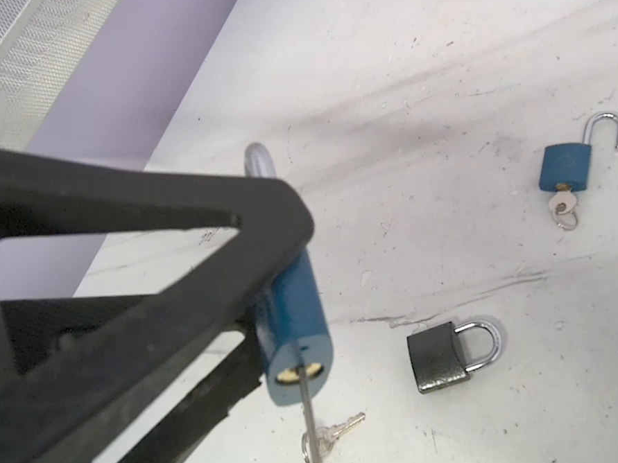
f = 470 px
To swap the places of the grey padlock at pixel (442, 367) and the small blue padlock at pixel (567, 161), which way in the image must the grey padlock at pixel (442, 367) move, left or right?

right

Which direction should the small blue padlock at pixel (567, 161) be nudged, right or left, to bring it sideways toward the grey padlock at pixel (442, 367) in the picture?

left

